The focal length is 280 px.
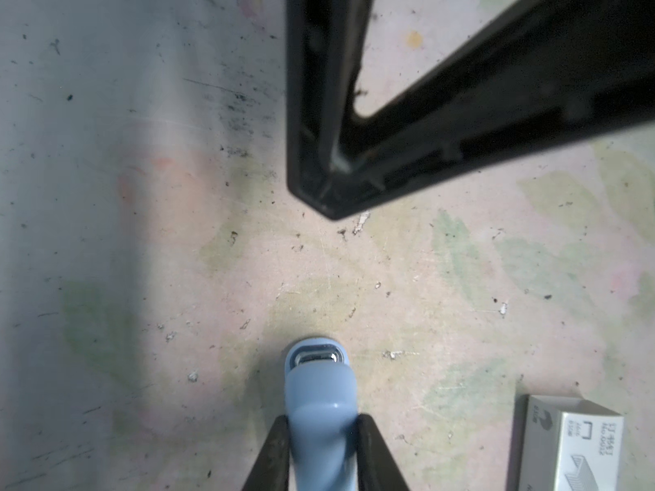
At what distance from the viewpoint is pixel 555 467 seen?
0.114m

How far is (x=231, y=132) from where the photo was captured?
12.5 cm

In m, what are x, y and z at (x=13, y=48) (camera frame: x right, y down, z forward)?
(-0.131, -0.077, 0.119)

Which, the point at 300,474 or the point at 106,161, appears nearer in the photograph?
the point at 300,474

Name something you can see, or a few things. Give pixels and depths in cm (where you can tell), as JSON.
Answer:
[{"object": "pale blue stapler", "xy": [318, 391]}, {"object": "staples", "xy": [590, 446], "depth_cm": 11.5}]

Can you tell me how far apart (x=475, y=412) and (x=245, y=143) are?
159 millimetres

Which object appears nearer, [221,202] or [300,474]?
[300,474]

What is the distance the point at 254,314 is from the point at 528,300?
13.1 cm

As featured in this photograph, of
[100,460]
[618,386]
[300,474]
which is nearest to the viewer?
[300,474]

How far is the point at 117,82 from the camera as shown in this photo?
122 millimetres

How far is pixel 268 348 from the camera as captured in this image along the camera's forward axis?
121 millimetres

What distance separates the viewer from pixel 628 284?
139 mm

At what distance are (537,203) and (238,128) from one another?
0.144 m

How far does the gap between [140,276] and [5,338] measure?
0.202 feet

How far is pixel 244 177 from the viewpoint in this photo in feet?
0.407

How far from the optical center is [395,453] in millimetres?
124

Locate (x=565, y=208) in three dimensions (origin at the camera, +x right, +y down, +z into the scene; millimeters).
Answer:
(115, -16, 137)

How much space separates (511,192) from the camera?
13.5 cm
